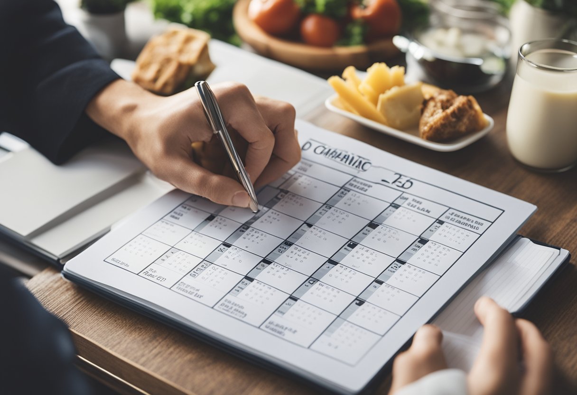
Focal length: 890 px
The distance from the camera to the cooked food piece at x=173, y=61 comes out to 0.93 m.
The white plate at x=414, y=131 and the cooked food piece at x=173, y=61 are 0.27 m apart.
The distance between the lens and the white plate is 0.85 m.
